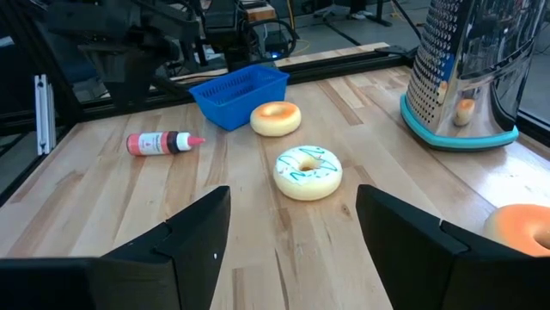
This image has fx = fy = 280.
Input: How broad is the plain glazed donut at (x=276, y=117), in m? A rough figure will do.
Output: 0.08 m
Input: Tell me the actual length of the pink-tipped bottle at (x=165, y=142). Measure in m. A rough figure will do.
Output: 0.12 m
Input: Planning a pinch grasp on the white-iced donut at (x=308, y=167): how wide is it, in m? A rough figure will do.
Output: 0.08 m
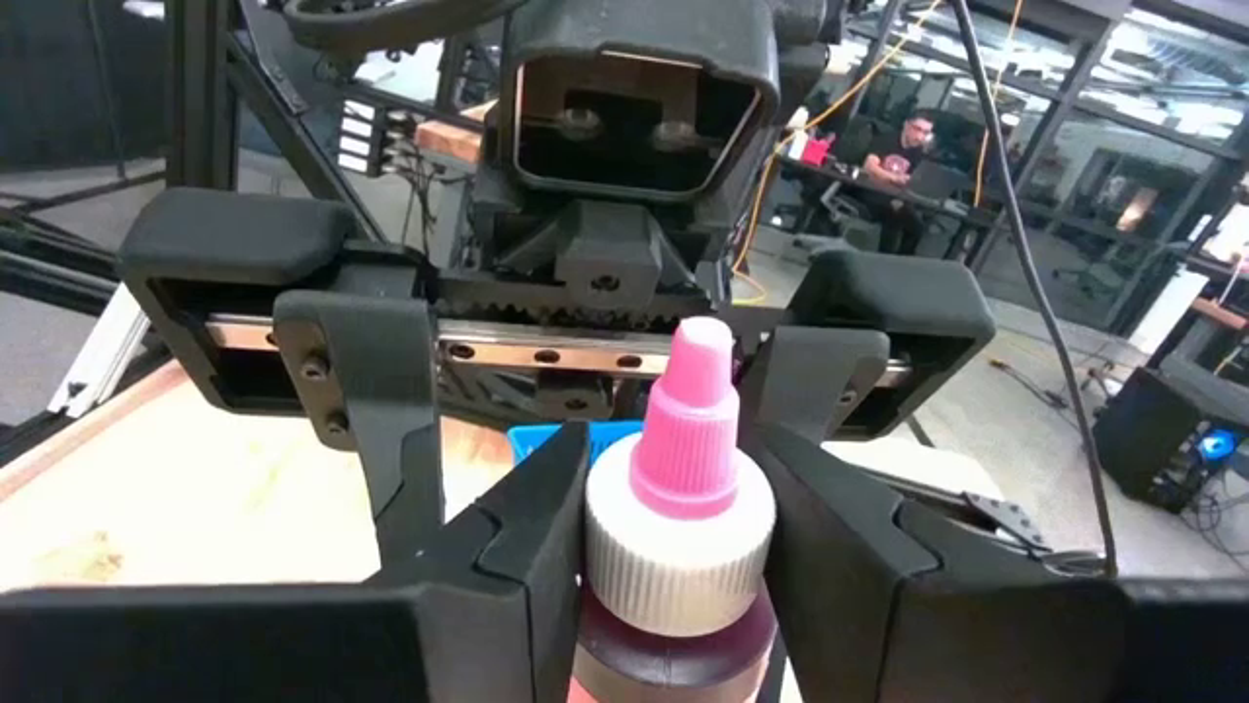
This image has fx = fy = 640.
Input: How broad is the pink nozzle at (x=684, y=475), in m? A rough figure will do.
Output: 0.01 m
